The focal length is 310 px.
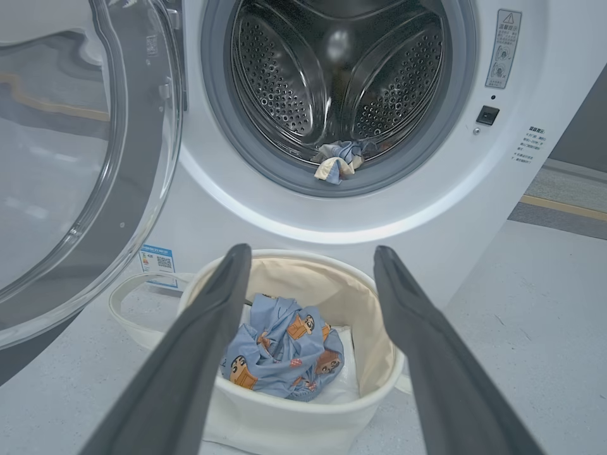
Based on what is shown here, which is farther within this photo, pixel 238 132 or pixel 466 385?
pixel 238 132

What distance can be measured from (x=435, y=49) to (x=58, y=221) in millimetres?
448

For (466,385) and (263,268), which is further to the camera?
(263,268)

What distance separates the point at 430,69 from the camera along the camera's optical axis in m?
0.374

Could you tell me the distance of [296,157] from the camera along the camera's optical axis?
1.585 feet

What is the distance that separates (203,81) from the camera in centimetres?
39.5

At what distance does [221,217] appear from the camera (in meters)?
0.504

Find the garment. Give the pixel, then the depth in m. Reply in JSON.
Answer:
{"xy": [337, 165], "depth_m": 0.446}

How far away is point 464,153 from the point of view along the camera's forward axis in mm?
404

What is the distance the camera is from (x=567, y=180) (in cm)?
125.2

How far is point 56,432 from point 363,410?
44.6 cm

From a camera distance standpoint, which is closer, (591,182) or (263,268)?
(263,268)

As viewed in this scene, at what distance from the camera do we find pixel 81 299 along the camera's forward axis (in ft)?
0.790

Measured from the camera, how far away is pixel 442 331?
0.225 ft

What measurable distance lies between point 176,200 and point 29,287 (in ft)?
0.873

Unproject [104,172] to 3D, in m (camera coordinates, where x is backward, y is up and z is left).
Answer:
(-0.304, 0.053, 0.191)

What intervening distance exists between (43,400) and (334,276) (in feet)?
1.595

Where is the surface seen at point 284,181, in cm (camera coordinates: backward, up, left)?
(-47.3, 6.9, 2.7)
